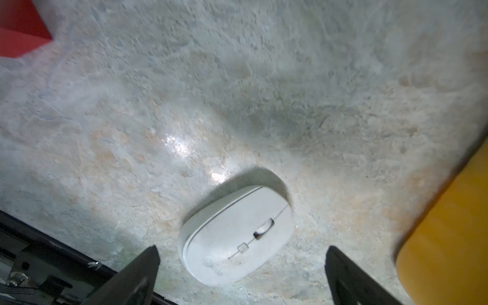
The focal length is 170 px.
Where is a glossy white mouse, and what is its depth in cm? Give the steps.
Position in the image: (236, 233)
Opposite edges: (185, 268), (286, 201)
Span in the image = sqrt((286 - 185)^2 + (268 - 201)^2) = 121 px
True span ≈ 8.7 cm
Distance = focal length * true span / span in the image = 170 * 8.7 / 121 = 12.2 cm
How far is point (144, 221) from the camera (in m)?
0.149
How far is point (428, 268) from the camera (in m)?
0.121
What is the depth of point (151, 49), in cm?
10.7
